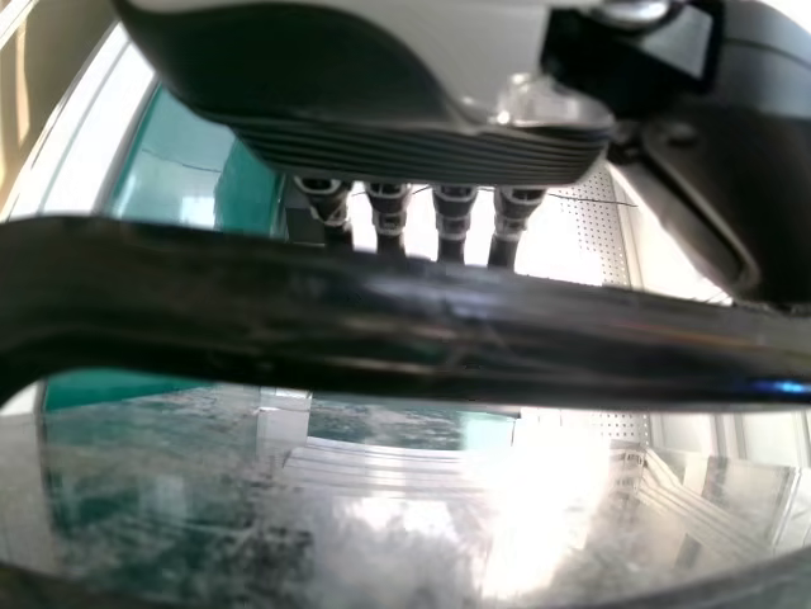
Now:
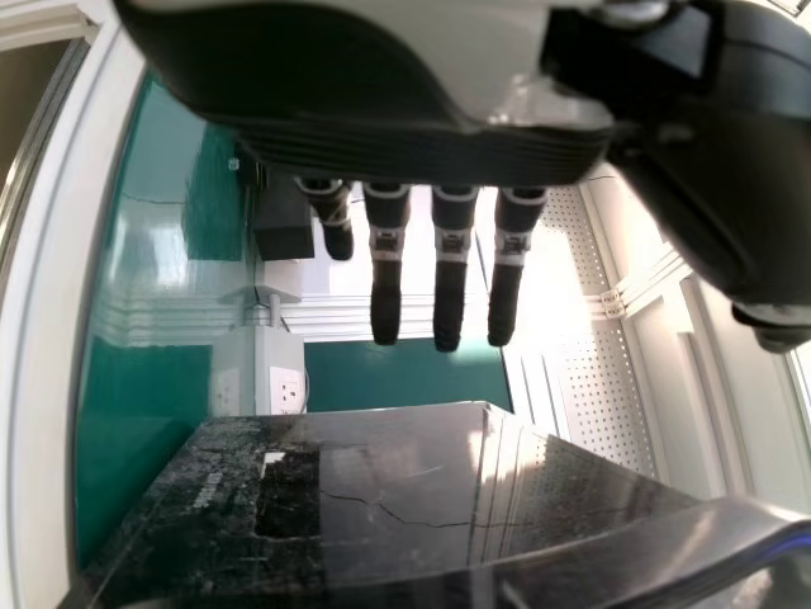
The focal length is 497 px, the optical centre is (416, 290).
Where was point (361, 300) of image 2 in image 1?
hidden
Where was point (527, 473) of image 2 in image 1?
hidden
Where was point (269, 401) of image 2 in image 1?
hidden
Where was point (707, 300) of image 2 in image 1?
hidden
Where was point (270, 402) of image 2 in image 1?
hidden
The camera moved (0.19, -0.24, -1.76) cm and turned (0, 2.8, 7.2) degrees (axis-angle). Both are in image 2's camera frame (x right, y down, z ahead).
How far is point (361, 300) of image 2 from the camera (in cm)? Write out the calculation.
In image 1: hidden, so can't triangulate
Estimated depth: about 102.6 cm
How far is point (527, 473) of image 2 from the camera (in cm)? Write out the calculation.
In image 1: hidden, so can't triangulate
Estimated depth: about 20.7 cm
